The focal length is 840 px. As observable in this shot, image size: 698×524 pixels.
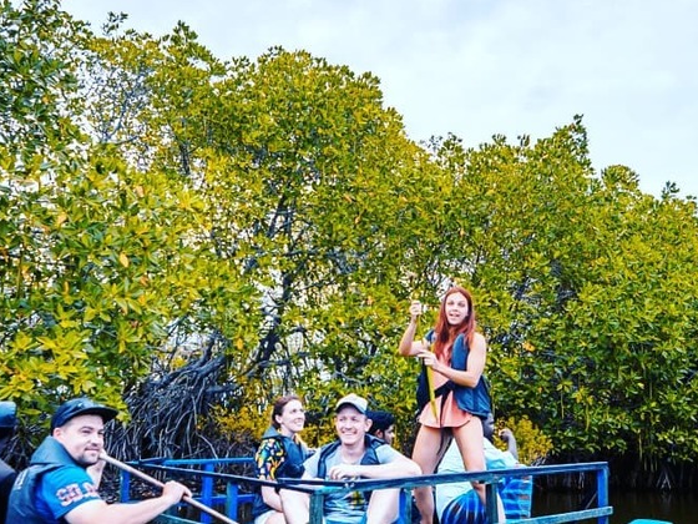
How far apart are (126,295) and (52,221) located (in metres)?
0.87

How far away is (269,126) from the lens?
11.8 metres

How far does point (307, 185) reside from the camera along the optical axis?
12.2m

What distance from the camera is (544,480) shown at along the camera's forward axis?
19.2 meters

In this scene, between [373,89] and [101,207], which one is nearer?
[101,207]

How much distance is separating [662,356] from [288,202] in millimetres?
6556

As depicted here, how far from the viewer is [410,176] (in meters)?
12.0

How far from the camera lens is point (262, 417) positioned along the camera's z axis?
11612 mm

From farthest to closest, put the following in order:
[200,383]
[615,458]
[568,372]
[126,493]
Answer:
[615,458]
[568,372]
[200,383]
[126,493]

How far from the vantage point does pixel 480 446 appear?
4663mm

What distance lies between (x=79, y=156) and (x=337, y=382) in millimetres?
4508

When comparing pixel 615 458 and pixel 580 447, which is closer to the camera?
pixel 580 447

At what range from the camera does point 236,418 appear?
39.0 ft

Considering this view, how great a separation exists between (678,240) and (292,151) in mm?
8613

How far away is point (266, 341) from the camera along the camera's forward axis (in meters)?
12.0

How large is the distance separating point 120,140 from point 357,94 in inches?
143

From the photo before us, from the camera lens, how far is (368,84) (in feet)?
41.6

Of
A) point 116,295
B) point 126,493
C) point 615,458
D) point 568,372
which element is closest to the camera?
point 126,493

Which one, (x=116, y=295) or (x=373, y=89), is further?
(x=373, y=89)

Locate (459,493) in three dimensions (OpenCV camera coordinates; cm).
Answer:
(64, 133, 488)

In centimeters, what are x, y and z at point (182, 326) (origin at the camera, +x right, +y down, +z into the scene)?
(-195, 75, 985)

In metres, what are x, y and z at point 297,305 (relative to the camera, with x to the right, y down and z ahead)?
(-0.74, 0.61, 12.02)

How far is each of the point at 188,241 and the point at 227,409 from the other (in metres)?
2.61
